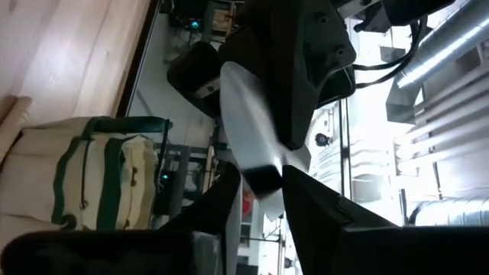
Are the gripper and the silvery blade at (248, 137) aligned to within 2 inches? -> Yes.
